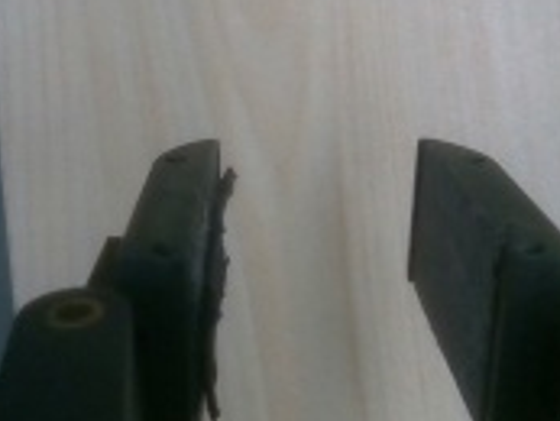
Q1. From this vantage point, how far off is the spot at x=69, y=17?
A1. 15.3 cm

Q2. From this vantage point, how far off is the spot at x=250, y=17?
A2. 15.2 cm

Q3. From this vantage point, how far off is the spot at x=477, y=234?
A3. 8.0 cm

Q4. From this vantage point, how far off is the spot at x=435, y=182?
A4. 9.4 cm

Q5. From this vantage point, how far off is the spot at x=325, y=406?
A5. 15.2 cm

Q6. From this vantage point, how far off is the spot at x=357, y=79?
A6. 15.1 cm

